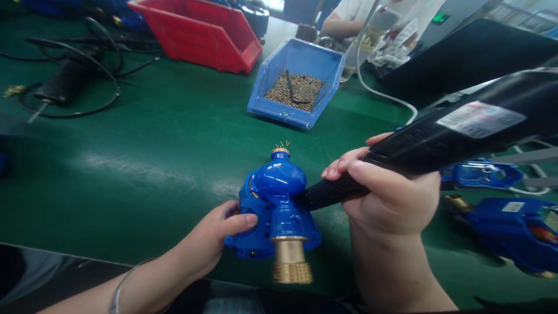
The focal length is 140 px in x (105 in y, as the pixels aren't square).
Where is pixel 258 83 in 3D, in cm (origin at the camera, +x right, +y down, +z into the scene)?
(-3.0, -20.1, 28.2)

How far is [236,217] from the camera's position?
144mm

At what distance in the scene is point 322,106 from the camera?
29.5cm

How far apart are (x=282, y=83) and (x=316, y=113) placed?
18.9 cm

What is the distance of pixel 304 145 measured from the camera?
33.8 centimetres

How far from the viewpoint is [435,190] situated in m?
0.099

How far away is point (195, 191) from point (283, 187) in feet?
0.549

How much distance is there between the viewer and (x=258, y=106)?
12.12 inches

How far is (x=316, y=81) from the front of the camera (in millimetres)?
406

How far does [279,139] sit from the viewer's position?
1.085 feet

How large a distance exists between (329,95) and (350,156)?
23.1 centimetres

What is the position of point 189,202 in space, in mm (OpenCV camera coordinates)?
(-142, 103, 236)

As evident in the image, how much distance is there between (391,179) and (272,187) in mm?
124

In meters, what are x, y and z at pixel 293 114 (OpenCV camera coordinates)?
(0.047, -0.126, 0.310)

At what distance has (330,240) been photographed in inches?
8.59

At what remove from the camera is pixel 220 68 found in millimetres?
397
